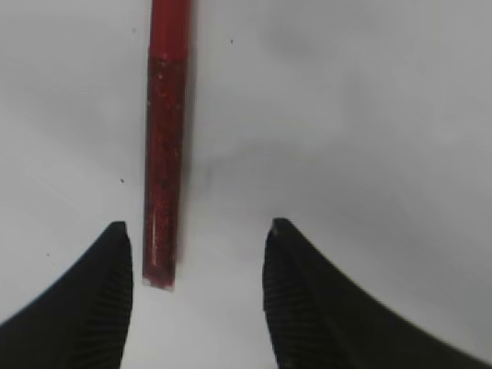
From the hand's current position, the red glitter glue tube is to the left.
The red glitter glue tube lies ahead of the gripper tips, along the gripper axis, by 5 centimetres.
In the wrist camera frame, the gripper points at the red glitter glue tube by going up.
